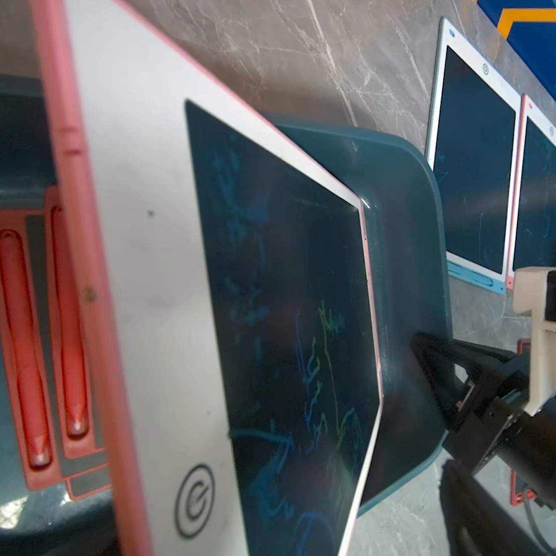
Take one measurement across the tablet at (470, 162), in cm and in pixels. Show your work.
Physical size ≈ 28.3 cm
Edge pixels: (461, 278), (480, 54)
Size in pixels = √((480 − 461)² + (278 − 54)²) = 225 px
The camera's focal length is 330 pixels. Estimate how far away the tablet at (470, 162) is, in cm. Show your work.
Depth = focal length × physical size ÷ size in pixels = 330 × 28.3 ÷ 225 = 41.5 cm
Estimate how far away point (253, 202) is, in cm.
10.0
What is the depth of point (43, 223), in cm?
18.8
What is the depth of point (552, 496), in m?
0.22
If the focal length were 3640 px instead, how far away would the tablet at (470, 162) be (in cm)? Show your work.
Depth = focal length × physical size ÷ size in pixels = 3640 × 28.3 ÷ 225 = 457.8 cm
